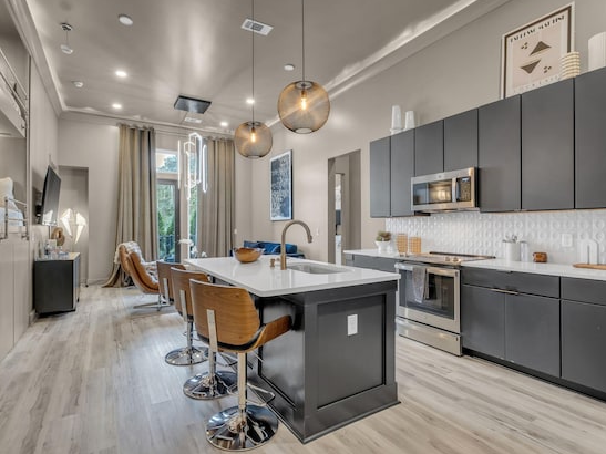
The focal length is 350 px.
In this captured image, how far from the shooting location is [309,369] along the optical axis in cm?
208

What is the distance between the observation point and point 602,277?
2398 millimetres

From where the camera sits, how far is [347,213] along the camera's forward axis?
22.7 feet

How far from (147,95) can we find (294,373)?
5.59 meters

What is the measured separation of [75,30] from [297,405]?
4.65 m

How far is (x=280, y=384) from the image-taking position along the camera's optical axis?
2.39 meters

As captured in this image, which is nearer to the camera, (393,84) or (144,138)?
(393,84)

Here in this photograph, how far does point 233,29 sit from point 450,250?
358 centimetres

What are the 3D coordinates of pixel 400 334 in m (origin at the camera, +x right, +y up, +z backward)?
(1.09, -1.21, -3.94)

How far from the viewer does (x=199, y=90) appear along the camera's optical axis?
5.73m

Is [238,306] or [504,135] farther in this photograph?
[504,135]

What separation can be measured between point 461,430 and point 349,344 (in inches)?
32.1

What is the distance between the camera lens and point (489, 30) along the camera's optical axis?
11.7 feet

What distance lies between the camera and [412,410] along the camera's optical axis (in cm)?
238

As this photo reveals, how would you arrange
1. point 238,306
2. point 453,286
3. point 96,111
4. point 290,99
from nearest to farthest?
point 238,306
point 290,99
point 453,286
point 96,111

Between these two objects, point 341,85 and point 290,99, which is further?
point 341,85

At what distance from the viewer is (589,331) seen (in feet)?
8.08

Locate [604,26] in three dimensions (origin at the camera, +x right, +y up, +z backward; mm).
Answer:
(2361, 1579, -2786)

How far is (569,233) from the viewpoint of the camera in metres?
3.05

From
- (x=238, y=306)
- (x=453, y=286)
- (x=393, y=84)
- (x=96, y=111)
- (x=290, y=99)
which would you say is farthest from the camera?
(x=96, y=111)

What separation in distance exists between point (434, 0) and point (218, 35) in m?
2.39

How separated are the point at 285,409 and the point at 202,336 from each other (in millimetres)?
724

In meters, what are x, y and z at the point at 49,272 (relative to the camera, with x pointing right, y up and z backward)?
(-3.41, -0.62, -4.57)
